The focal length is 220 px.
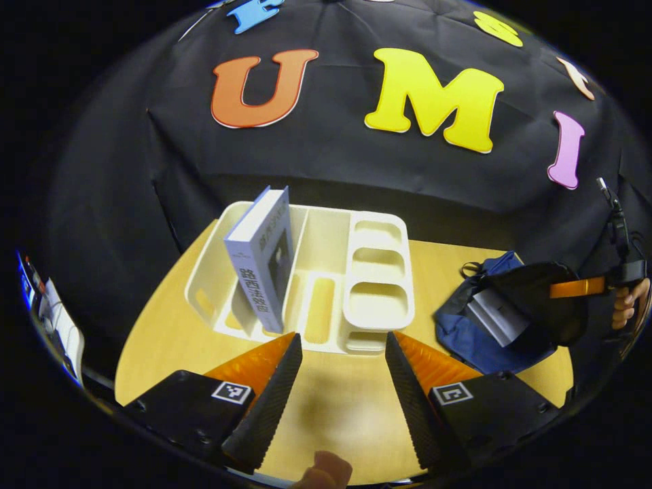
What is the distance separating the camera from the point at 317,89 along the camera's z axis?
0.372 meters

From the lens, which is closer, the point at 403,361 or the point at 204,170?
the point at 403,361

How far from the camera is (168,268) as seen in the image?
0.736 metres

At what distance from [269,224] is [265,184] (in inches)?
13.00

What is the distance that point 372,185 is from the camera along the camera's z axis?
19.92 inches

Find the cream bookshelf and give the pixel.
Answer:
(352, 285)

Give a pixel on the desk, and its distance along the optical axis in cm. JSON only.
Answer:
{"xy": [331, 407], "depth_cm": 25.7}

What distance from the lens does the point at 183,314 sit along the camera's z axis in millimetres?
374

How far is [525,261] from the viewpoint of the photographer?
54.2 centimetres

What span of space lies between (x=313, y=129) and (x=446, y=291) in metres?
0.538

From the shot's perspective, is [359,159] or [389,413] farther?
[359,159]

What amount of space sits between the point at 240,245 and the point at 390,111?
43.7 cm

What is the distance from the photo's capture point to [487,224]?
49.8cm

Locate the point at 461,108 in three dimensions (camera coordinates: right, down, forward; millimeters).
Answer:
(295, -364, 331)

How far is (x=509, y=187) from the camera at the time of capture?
0.411 metres

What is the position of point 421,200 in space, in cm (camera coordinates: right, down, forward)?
(24.1, -13.0, 50.8)

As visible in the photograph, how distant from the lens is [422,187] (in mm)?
484

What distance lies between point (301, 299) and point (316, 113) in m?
0.468

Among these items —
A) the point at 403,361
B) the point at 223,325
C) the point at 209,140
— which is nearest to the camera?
the point at 403,361
